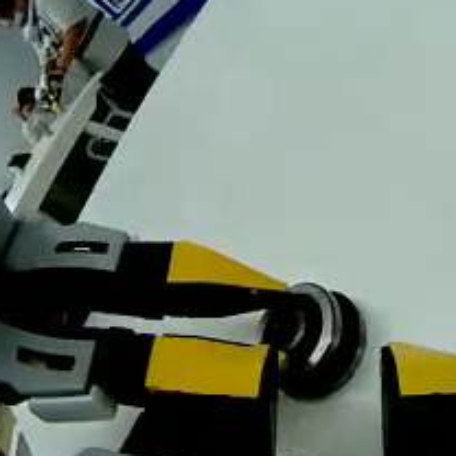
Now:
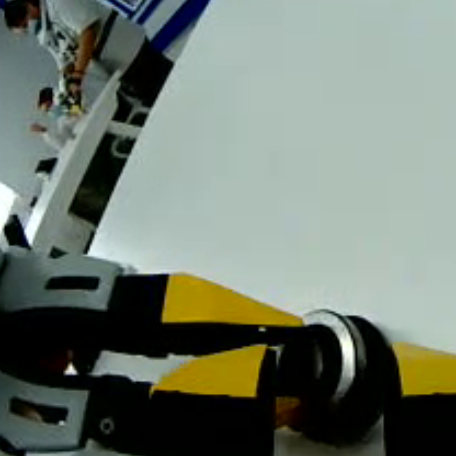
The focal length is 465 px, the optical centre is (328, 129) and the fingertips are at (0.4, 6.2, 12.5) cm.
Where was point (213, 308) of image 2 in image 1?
[213, 272]
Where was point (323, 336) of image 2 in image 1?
[307, 305]
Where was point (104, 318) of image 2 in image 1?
[111, 278]
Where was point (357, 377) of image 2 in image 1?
[333, 341]
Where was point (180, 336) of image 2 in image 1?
[180, 297]
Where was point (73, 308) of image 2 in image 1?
[82, 268]
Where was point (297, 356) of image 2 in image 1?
[282, 323]
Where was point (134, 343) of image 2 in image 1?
[136, 304]
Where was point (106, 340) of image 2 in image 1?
[110, 301]
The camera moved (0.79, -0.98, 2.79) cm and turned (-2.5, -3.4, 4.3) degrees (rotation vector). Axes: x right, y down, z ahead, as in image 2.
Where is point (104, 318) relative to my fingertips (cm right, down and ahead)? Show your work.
Match in image 1: (111, 278)
Lens distortion: too large to triangulate
Depth ≈ 14.0 cm
Right of the camera ≈ -7.9 cm
Down from the camera ≈ 6.7 cm
Offset = (right, down, depth) - fingertips = (-7.9, 6.7, 14.0) - (0.4, 6.2, 12.5) = (-8.3, 0.5, 1.5) cm
If I closed now, would that point be between the fingertips? no
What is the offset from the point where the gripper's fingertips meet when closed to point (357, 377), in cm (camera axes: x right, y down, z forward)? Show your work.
Match in image 1: (333, 341)
Lens distortion: too large to triangulate
Depth ≈ 12.0 cm
Right of the camera ≈ 0.8 cm
Down from the camera ≈ 7.2 cm
Offset = (right, down, depth) - fingertips = (0.8, 7.2, 12.0) - (0.4, 6.2, 12.5) = (0.4, 1.0, -0.5) cm
If I closed now, would that point be between the fingertips? yes
